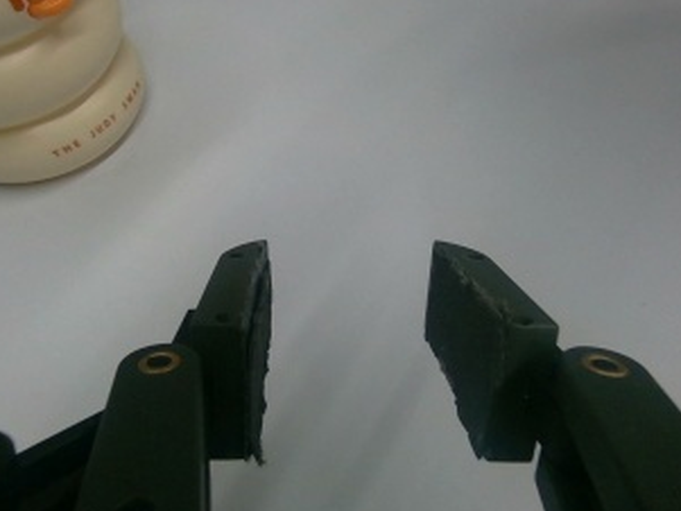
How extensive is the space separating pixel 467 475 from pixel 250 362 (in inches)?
4.62

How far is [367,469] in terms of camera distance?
165mm

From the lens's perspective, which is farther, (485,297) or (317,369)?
(317,369)

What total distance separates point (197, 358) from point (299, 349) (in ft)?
0.38

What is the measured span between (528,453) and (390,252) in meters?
0.13

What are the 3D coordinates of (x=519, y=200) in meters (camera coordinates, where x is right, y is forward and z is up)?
(0.079, 0.224, 0.025)

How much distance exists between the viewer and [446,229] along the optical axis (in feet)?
0.70

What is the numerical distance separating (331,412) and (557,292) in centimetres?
10.2

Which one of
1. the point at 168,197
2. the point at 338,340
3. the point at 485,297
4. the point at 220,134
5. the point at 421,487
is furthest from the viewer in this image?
the point at 220,134

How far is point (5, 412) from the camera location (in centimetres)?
16.7

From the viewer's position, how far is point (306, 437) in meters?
0.17

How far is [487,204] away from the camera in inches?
8.75

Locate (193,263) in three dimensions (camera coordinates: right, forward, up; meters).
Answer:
(-0.061, 0.201, -0.003)

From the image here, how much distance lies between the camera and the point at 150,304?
190 mm

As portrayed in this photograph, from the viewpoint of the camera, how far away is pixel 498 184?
228 mm

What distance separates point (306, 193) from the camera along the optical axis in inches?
8.69

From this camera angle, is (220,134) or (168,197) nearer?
(168,197)

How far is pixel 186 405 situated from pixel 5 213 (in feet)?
0.65

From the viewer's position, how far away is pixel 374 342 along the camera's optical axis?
0.19 meters

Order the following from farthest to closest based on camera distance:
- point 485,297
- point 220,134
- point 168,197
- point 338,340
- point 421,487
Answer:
point 220,134, point 168,197, point 338,340, point 421,487, point 485,297

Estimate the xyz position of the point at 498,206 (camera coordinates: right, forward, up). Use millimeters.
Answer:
(70, 222, 22)

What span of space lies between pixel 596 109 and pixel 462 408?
22.3 cm

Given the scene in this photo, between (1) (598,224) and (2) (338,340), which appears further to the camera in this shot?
(1) (598,224)
